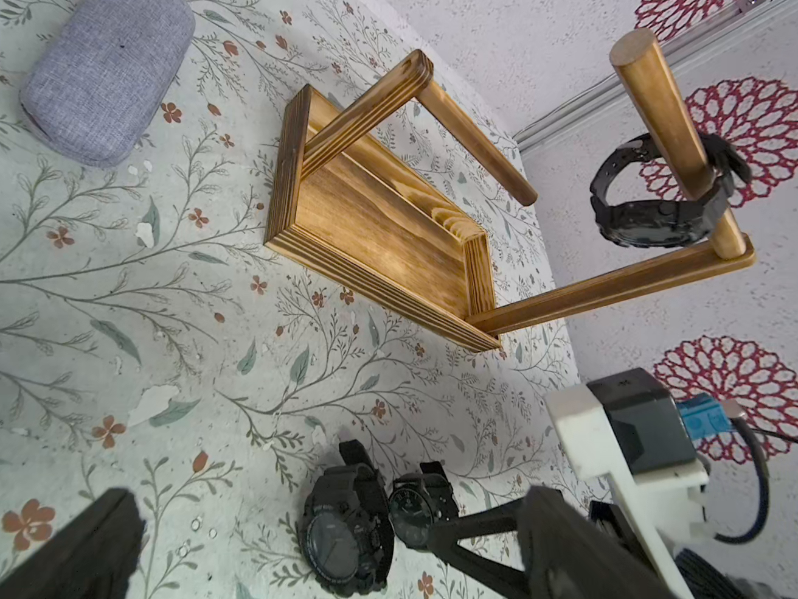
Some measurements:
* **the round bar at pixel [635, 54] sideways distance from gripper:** right: 14.3 centimeters
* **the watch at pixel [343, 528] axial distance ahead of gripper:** 10.5 centimeters
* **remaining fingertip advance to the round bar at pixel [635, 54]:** 15.7 centimeters
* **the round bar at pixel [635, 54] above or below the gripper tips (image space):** above
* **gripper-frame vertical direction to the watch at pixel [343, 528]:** down
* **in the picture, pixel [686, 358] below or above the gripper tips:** above
